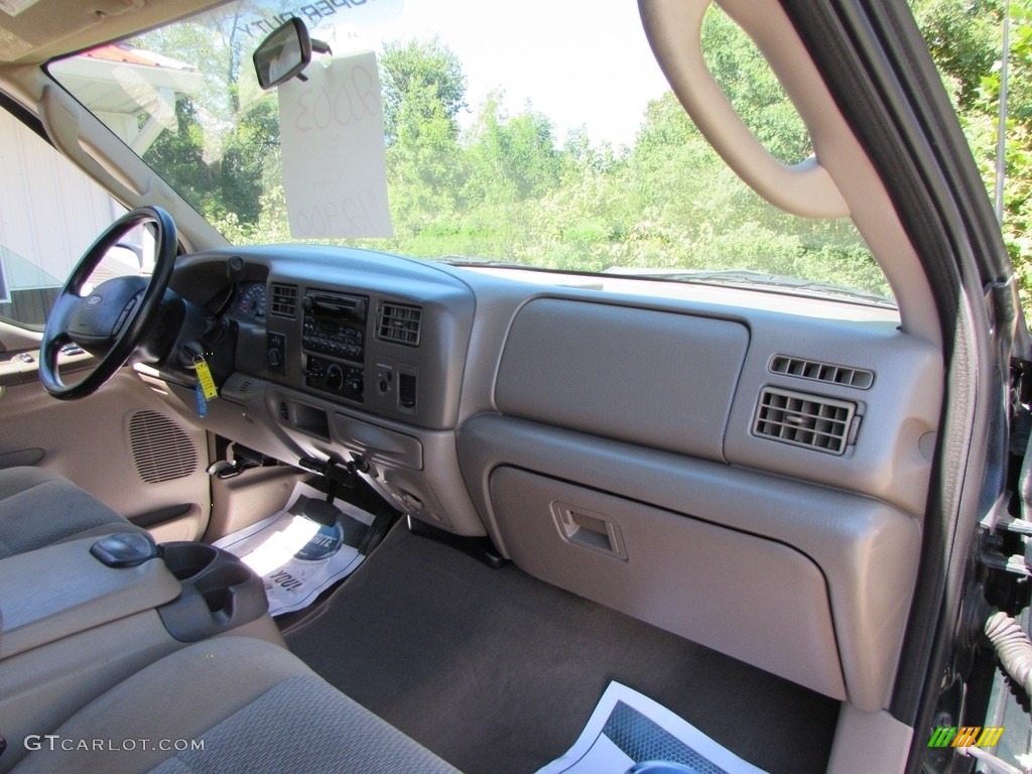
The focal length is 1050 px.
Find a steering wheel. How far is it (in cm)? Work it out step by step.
Position in the image: (108, 307)
Edges: (53, 396), (165, 213)
Apparent size = sqrt((165 - 53)**2 + (396 - 213)**2) = 215 px
Real size ~ 37.3 cm
Distance = focal length * real size / apparent size = 1050 * 37.3 / 215 = 182.2 cm
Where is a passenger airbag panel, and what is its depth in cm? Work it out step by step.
Position in the image: (624, 373)
Edges: (502, 356), (735, 387)
Apparent size = sqrt((735 - 502)**2 + (387 - 356)**2) = 235 px
Real size ~ 33.0 cm
Distance = focal length * real size / apparent size = 1050 * 33.0 / 235 = 147.4 cm
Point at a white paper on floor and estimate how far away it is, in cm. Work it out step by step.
Position in the image: (300, 548)
Edges: (255, 570), (371, 515)
Apparent size = sqrt((371 - 255)**2 + (570 - 515)**2) = 128 px
Real size ~ 28.3 cm
Distance = focal length * real size / apparent size = 1050 * 28.3 / 128 = 232.1 cm
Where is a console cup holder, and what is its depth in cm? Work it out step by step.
Position in the image: (210, 592)
Edges: (161, 554), (259, 617)
Apparent size = sqrt((259 - 161)**2 + (617 - 554)**2) = 117 px
Real size ~ 17.0 cm
Distance = focal length * real size / apparent size = 1050 * 17.0 / 117 = 152.6 cm
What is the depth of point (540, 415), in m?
1.564
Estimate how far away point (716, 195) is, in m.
1.564
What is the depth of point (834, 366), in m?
1.292
